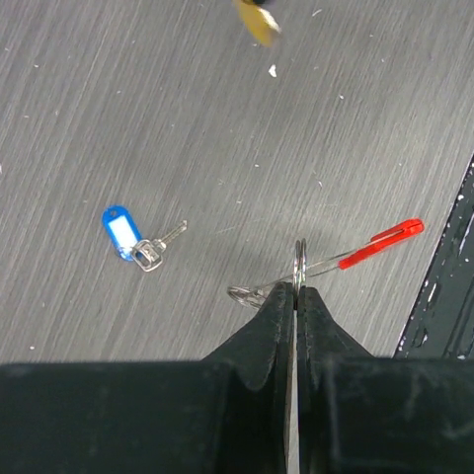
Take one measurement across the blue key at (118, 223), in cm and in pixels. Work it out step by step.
Real span ≈ 4.0 cm
Opposite edges: (110, 207), (131, 249)
Apparent span = √((131 - 110)² + (249 - 207)²) = 47 px
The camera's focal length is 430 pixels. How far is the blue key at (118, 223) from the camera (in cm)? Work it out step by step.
Distance = focal length · real span / apparent span = 430 · 4.0 / 47 = 36.6 cm
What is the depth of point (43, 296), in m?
0.353
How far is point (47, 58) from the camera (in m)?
0.354
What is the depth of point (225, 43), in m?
0.364
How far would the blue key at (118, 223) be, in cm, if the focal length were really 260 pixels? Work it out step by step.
Distance = focal length · real span / apparent span = 260 · 4.0 / 47 = 22.1 cm
